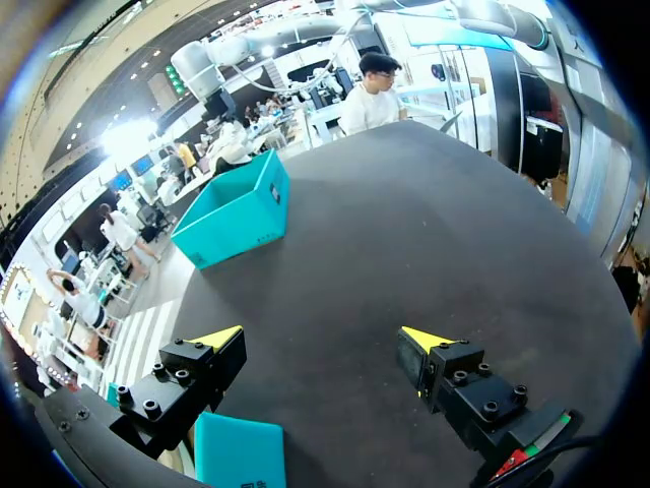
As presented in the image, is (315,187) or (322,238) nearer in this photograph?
(322,238)

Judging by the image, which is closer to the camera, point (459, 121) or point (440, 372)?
point (440, 372)

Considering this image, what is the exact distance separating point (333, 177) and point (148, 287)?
3446 mm

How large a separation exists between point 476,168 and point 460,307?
42.1cm

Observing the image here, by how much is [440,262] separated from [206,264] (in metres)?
0.580

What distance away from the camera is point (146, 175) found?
13.799ft

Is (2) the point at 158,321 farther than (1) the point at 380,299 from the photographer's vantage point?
Yes

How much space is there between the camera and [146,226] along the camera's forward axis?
155.47 inches

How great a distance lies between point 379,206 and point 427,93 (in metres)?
1.994

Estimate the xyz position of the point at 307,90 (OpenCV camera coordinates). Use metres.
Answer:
(-0.269, -2.729, 2.974)

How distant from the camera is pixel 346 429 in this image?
0.191 m

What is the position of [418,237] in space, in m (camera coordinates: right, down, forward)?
(0.175, -0.022, 0.365)

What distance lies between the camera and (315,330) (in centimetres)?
31.2

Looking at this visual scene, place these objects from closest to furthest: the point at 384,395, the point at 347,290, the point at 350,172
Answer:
the point at 384,395, the point at 347,290, the point at 350,172

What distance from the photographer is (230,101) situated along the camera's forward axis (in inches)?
19.59

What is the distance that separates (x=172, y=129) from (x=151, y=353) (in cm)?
645.1

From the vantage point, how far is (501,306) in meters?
0.217

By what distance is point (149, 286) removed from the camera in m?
2.544

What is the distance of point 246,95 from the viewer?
4.585 m

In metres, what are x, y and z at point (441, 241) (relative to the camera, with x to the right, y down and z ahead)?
(0.209, -0.014, 0.339)

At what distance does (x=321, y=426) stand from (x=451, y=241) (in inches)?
13.83

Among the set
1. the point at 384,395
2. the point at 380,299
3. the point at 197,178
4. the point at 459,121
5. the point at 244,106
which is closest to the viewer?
the point at 384,395

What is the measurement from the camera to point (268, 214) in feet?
1.556
